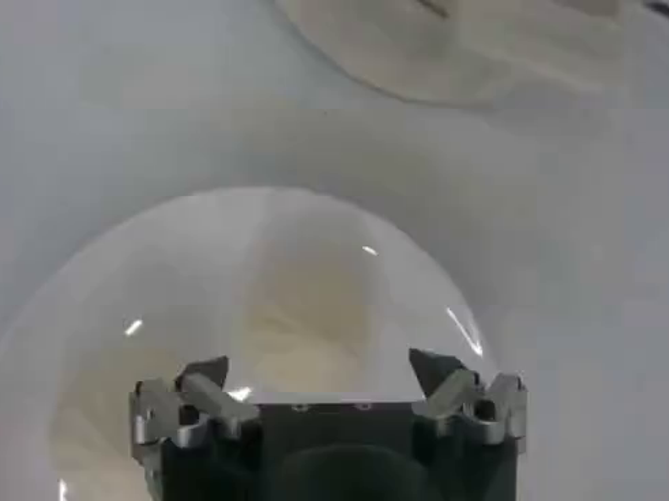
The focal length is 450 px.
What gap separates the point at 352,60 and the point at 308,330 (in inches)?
7.02

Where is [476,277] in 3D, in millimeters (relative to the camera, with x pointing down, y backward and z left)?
(19, -326, -100)

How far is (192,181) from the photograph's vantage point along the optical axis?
10.40 inches

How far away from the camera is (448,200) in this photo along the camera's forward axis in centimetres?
32.3

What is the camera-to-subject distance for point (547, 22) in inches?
7.29

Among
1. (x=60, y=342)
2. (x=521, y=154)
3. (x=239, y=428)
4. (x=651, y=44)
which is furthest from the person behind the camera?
(x=651, y=44)

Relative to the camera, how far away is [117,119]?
9.93 inches

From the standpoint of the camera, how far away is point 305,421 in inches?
5.01

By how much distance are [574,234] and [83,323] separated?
1.145 feet

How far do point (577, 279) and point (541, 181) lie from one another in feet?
0.264

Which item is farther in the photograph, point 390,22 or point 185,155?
point 390,22

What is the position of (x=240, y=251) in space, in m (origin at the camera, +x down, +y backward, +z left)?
(0.000, -0.255, 0.055)

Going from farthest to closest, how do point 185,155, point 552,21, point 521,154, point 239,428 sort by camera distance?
point 521,154
point 185,155
point 552,21
point 239,428

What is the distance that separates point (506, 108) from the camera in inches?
13.65

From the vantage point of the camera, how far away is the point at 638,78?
39.6 cm

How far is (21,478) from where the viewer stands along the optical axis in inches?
8.40

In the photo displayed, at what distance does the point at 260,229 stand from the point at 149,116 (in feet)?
0.316

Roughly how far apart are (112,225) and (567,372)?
336mm

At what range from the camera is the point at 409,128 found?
1.040ft

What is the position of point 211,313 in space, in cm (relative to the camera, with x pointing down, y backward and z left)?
(3.7, -25.5, 7.2)

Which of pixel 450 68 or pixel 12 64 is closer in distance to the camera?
pixel 12 64

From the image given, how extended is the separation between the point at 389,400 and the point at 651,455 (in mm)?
238

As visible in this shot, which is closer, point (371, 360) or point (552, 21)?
point (552, 21)
